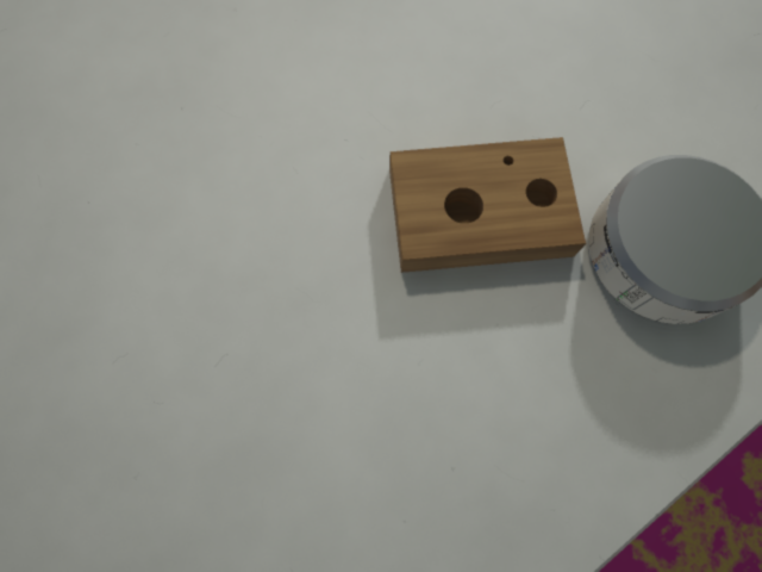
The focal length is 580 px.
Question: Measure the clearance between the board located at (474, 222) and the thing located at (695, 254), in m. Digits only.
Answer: 0.007

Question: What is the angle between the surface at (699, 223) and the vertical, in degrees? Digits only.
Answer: 90

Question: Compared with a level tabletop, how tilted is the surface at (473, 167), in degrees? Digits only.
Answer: 0

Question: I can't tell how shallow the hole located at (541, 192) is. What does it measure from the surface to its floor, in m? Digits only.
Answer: 0.014

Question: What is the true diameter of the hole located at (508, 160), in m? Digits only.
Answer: 0.006

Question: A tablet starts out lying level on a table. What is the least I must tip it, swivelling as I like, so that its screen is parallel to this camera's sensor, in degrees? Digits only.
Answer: 17

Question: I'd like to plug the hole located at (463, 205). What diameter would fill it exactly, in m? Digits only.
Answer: 0.021

